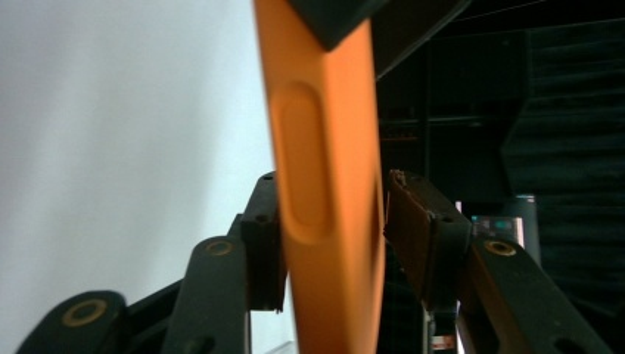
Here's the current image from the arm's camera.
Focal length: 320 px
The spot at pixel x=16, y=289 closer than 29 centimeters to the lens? yes
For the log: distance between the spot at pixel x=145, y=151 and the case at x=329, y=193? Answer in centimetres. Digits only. 15.5
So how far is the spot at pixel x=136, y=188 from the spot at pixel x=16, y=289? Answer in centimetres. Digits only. 6.3
